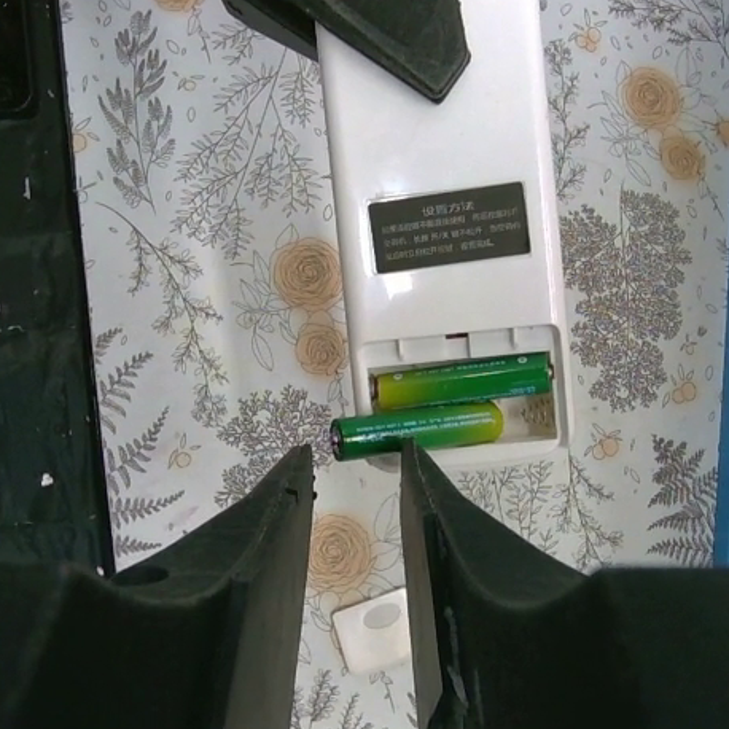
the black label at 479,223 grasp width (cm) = 1.6
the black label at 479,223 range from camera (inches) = 5.8
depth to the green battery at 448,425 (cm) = 15.1
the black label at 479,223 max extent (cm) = 3.6
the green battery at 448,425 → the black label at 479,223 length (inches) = 1.9
